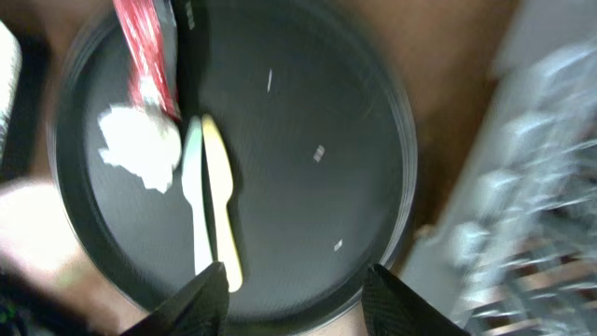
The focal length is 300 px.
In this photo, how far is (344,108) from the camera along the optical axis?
27.6 centimetres

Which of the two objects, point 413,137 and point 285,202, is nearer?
point 413,137

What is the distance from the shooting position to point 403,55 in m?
0.26

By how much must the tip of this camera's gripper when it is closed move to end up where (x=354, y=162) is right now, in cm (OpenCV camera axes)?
(5.4, -3.9, 18.8)

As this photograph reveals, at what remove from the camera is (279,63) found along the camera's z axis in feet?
0.92

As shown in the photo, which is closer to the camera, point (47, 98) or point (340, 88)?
point (340, 88)

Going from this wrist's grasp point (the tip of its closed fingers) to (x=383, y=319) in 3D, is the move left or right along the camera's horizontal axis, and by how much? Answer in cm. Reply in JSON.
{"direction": "right", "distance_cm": 2.3}

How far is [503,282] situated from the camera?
26.1cm

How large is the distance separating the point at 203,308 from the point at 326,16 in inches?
9.89

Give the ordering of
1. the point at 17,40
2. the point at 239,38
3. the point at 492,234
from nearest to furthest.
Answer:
the point at 492,234 < the point at 239,38 < the point at 17,40

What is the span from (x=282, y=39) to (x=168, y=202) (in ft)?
0.67

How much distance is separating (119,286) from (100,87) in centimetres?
21.7

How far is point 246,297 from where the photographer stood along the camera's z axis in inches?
12.88

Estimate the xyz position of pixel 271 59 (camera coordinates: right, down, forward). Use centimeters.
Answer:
(-2.2, -10.0, 28.0)

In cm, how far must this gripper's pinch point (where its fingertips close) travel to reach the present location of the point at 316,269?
22.5

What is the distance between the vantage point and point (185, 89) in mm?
299

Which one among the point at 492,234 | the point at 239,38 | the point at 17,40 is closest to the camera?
the point at 492,234

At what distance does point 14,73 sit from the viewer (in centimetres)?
32.1

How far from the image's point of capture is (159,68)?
0.890ft

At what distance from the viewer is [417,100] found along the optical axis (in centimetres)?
26.7

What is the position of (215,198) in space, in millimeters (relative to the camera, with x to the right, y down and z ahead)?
(-81, 31, 306)

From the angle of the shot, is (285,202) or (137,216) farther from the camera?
(137,216)

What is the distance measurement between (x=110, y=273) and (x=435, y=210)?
1.147 feet

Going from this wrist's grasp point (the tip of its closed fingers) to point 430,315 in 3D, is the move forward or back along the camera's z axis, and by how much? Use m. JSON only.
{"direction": "back", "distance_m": 0.033}

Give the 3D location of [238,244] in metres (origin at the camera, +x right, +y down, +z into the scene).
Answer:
(-0.060, 0.081, 0.318)

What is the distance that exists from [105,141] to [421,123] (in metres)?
0.32

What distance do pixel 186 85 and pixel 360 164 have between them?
0.19 m
